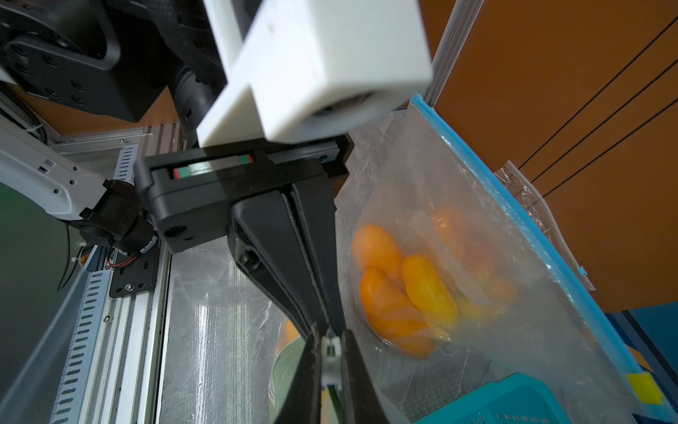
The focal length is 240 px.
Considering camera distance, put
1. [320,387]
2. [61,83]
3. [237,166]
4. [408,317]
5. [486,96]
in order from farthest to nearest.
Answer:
[486,96]
[408,317]
[61,83]
[237,166]
[320,387]

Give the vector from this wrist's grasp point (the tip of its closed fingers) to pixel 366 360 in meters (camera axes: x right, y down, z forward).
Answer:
(0.056, 0.186, 0.298)

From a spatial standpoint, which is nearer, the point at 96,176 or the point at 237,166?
the point at 237,166

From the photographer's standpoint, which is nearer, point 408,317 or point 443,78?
point 408,317

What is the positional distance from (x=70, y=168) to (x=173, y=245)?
357 millimetres

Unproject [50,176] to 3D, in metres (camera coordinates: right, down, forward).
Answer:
(-0.355, -0.036, 0.299)

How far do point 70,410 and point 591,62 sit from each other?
36.36 inches

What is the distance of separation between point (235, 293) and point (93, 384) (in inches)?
8.82

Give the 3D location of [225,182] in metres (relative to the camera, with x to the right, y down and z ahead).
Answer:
(-0.042, -0.009, 0.094)

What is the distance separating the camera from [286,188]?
0.107 meters

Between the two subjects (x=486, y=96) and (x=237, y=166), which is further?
(x=486, y=96)

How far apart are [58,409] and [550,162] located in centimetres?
89.2

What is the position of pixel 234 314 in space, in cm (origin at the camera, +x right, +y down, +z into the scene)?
(-17.0, 17.5, 41.5)

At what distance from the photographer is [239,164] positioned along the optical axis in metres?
0.099

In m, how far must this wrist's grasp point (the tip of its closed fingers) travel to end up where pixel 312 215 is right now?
0.049

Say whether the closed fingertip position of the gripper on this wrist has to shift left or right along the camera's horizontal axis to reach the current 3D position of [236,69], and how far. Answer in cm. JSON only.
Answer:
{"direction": "left", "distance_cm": 2.2}

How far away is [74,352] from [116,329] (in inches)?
2.31

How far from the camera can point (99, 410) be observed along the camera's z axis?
0.345 meters

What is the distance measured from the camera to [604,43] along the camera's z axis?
1.162 feet

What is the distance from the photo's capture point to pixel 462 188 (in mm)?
227

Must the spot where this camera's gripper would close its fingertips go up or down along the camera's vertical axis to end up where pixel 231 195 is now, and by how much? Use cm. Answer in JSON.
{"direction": "up", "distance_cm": 5.5}

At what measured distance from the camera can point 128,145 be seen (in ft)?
1.937

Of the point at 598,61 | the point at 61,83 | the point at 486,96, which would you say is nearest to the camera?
the point at 61,83

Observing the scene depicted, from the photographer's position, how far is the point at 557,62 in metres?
0.416

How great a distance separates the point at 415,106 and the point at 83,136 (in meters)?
0.798

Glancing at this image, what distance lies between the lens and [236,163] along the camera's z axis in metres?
0.099

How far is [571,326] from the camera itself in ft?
0.556
